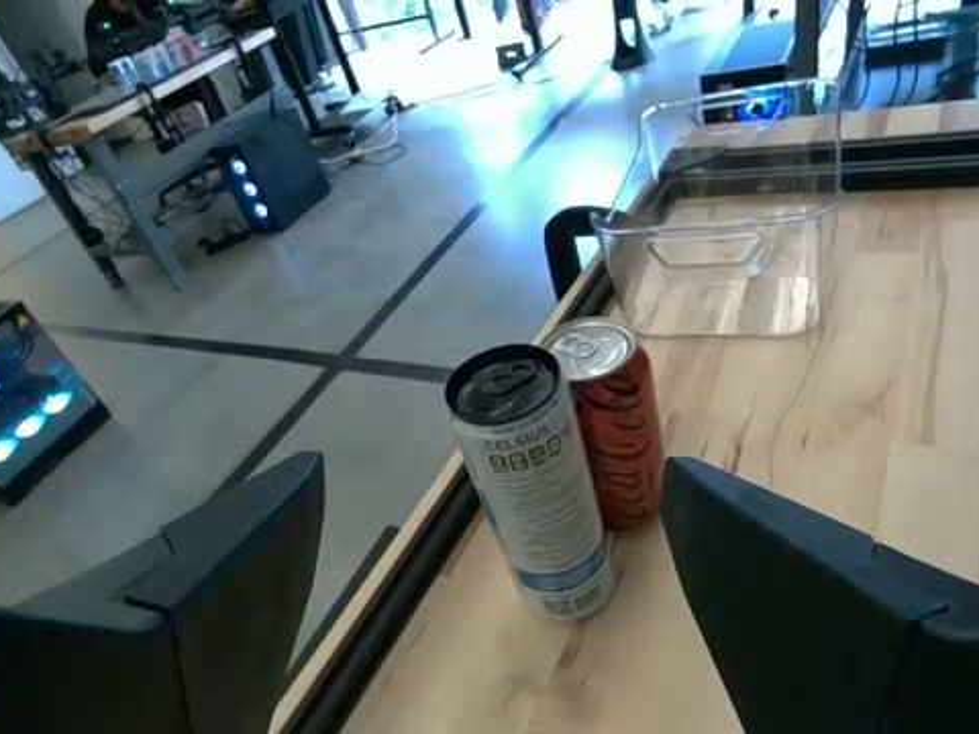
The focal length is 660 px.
Would the red can seen at (596, 347) remain out ahead of the end effector after it moves 4.1 inches forward?
[1] No
[2] Yes
[2] Yes
Measure the gap from the fingertips to the silver can seen at (514, 425).
[1] 7 inches
[2] 12 inches
[1] 7 inches
lateral delta fingertips to the red can seen at (596, 347)
[1] 3 inches to the right
[2] 3 inches to the left
[1] 3 inches to the right
